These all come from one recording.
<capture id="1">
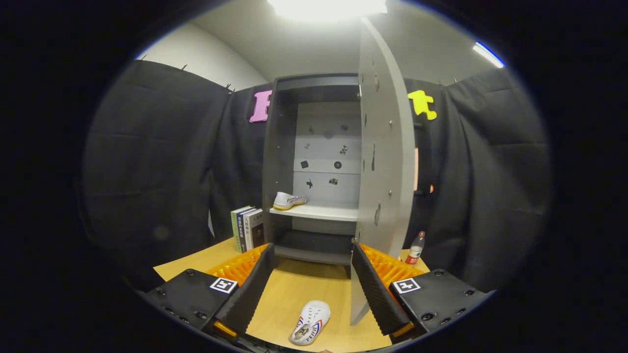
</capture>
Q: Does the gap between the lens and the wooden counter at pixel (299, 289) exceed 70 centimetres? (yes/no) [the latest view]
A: no
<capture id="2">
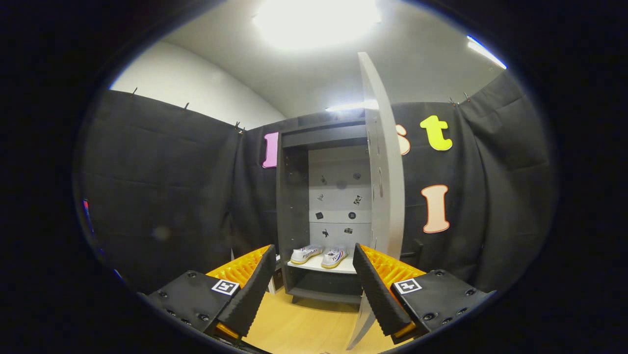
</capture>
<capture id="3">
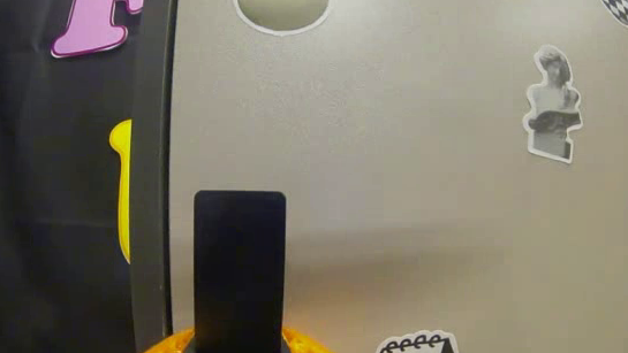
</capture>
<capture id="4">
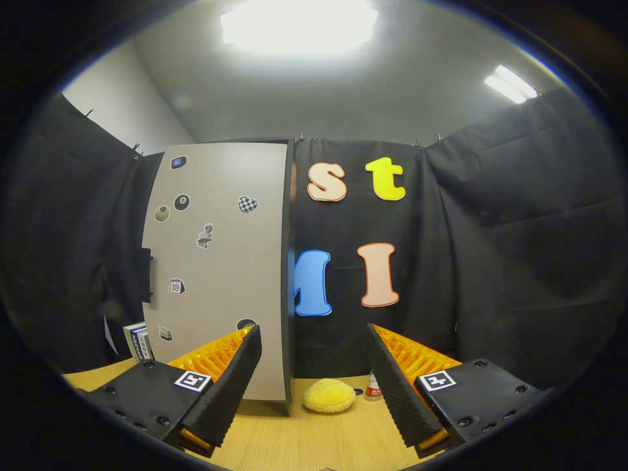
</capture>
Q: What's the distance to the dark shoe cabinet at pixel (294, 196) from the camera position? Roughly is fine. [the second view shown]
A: roughly 69 centimetres
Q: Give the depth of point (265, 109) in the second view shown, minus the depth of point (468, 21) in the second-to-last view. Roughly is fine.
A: 219 centimetres
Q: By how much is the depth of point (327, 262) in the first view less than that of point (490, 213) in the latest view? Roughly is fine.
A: 23 centimetres
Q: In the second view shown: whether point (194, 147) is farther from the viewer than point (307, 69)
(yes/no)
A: no
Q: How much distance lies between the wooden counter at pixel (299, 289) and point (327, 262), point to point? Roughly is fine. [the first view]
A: roughly 16 centimetres
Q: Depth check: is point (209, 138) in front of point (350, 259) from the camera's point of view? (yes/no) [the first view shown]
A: no
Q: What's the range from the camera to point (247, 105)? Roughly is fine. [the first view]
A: roughly 94 centimetres
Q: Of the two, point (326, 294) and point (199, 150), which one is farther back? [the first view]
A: point (199, 150)
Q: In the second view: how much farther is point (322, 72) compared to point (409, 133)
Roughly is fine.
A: roughly 97 centimetres
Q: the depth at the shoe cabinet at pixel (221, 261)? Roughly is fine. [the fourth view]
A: roughly 42 centimetres
